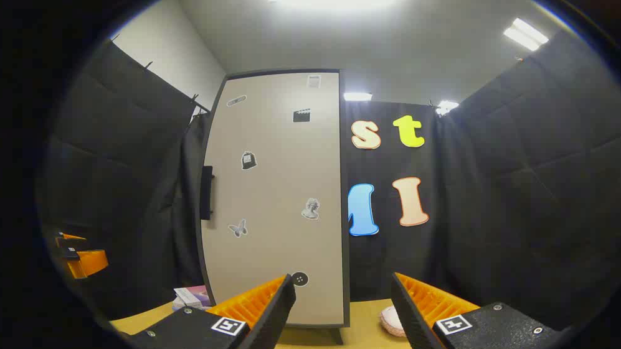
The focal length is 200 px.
**Judge whether the point at 255,97 lies more than 1100 millimeters away from the camera. Write 1 for yes and 0 for no.**
0

**Give me the depth of the dark vertical handle at 207,192. No need to be exact.**
452 millimeters

**Quick sanity check: the point at 420,122 more than 2000 millimeters out from the camera? Write 1 for yes and 0 for no.**
0

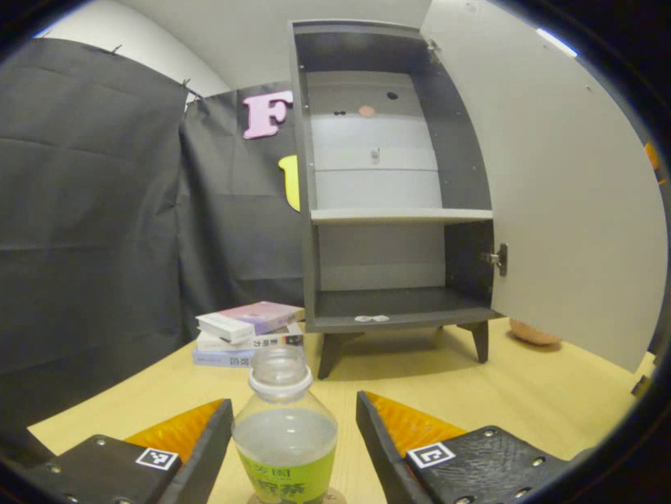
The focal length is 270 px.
**Judge whether the point at 217,85 lies more than 1000 millimeters away from the camera. Write 1 for yes and 0 for no.**
1

**Give me the depth of the point at 332,205. No need to be exact.**
699 millimeters

**Quick sanity check: the point at 350,379 more than 200 millimeters out from the camera? Write 1 for yes and 0 for no.**
1

